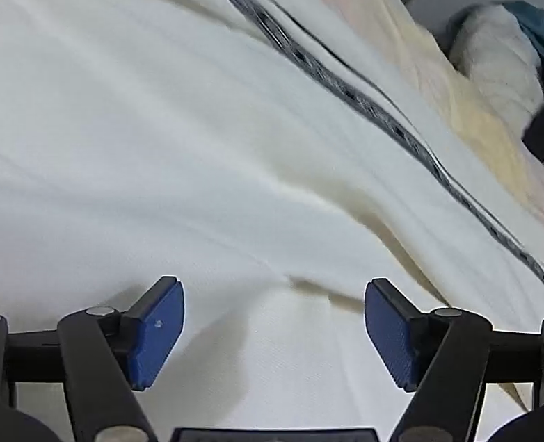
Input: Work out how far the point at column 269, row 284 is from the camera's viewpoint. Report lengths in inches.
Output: approx. 9.1 inches
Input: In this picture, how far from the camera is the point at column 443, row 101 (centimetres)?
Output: approx. 57.9 centimetres
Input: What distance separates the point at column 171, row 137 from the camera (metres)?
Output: approx. 0.259 metres
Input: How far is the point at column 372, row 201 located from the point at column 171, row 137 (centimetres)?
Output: approx. 13.4 centimetres
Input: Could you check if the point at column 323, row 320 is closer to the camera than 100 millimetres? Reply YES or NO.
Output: NO
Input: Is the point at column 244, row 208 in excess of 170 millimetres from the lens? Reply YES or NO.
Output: YES
